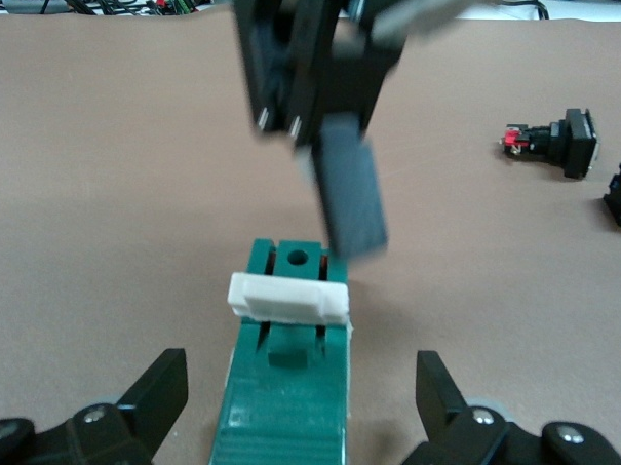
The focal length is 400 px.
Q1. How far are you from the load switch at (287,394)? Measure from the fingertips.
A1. 2.6cm away.

